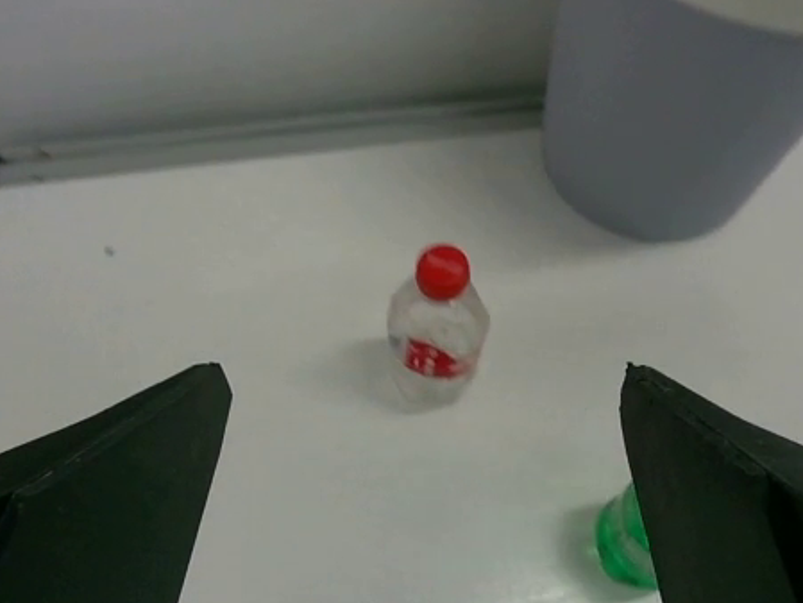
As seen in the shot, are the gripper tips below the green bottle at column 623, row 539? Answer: no
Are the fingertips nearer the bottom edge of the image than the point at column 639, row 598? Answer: no
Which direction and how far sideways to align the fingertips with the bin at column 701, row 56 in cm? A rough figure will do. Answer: right by 15 cm
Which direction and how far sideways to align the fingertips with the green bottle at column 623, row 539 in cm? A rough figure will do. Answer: right by 11 cm
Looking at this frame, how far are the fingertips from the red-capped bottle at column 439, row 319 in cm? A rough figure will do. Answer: ~26 cm
